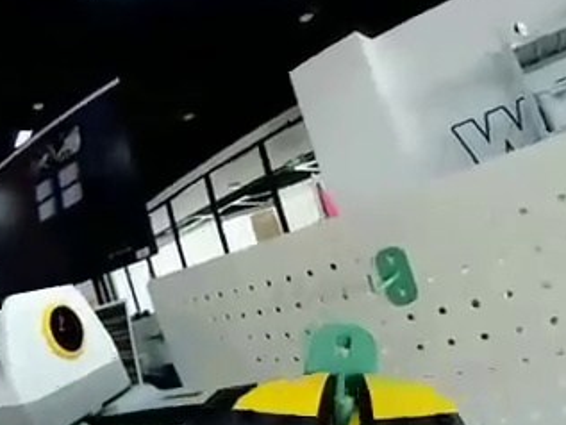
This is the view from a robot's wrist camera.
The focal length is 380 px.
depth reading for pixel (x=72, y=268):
695 millimetres
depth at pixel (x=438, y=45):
2474 millimetres
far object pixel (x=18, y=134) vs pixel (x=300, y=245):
pixel (x=18, y=134)
